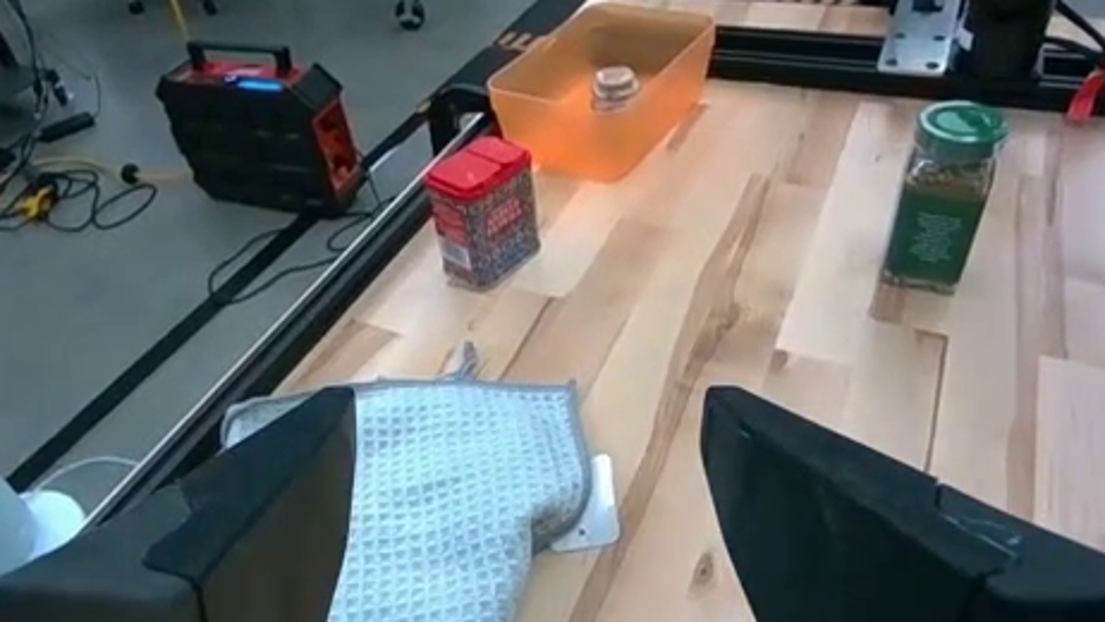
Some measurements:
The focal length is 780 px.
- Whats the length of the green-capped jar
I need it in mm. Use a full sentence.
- The estimated length of the green-capped jar is 113 mm.
